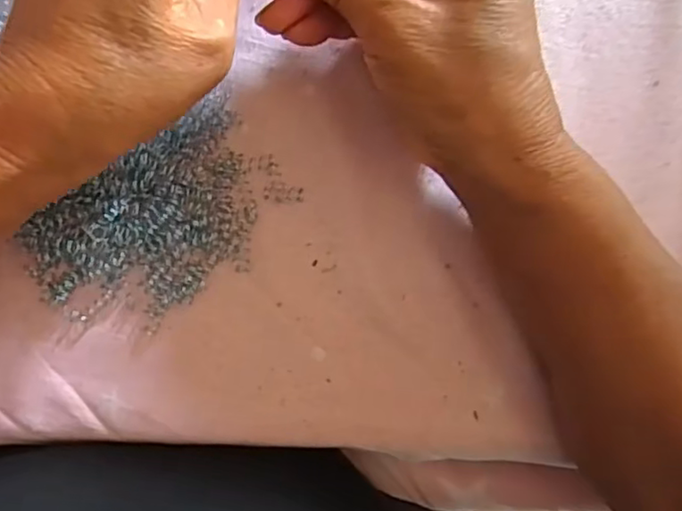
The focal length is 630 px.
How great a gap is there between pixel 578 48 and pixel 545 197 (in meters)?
0.11

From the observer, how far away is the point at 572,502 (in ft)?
1.10

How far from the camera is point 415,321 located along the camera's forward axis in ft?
0.97

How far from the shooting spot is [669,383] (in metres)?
0.25

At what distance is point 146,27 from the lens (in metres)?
0.18

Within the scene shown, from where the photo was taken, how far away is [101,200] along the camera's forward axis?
0.833ft

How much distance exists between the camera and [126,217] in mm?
257

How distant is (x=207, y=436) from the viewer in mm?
278

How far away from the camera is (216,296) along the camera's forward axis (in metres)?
0.27

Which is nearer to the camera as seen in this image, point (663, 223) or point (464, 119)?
point (464, 119)

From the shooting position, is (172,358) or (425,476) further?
(425,476)

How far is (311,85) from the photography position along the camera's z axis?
28.0cm

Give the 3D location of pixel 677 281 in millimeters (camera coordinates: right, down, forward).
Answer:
(123, 9, 252)

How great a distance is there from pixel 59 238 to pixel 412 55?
0.528ft

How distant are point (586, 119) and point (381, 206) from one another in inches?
4.21

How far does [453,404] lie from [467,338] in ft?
0.10

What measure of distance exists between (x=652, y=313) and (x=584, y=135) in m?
0.10

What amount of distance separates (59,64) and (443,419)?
0.728ft

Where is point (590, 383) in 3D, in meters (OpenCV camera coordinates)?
(0.099, 0.051, 0.270)

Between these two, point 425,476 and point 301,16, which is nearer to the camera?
point 301,16

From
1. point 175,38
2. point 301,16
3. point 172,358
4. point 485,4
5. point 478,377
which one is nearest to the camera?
point 175,38

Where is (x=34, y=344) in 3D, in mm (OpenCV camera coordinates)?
(-133, 39, 260)

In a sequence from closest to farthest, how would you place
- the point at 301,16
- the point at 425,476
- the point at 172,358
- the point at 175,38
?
the point at 175,38 < the point at 301,16 < the point at 172,358 < the point at 425,476
